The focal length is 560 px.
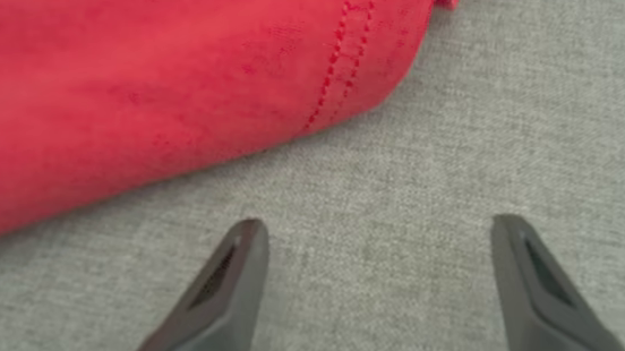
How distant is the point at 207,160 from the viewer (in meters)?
0.12

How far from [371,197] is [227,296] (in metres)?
0.04

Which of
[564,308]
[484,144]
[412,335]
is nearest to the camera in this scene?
[564,308]

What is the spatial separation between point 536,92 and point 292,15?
6.6 cm

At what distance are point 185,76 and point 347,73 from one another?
0.03m

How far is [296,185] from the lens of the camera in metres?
0.12

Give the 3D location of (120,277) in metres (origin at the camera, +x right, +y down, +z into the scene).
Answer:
(-0.037, 0.020, 0.111)

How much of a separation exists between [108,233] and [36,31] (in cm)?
4.3

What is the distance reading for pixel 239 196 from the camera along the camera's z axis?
0.12 meters

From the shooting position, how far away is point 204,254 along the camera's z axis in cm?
11.4

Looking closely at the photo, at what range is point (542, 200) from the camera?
0.12 metres

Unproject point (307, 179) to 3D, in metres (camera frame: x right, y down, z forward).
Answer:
(-0.001, 0.001, 0.124)

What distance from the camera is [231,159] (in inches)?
4.99

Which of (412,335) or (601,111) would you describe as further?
(601,111)

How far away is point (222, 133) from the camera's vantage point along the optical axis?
0.379ft

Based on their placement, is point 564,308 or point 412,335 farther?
point 412,335

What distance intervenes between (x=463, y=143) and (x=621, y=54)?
0.06 meters

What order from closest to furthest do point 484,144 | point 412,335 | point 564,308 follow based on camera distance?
point 564,308
point 412,335
point 484,144

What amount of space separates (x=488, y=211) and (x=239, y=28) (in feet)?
0.21

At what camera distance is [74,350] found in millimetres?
104

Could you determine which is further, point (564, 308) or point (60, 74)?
point (60, 74)

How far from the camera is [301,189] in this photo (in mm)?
122

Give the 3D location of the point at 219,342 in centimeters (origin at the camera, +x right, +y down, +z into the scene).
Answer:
(-1.3, 2.4, 8.2)
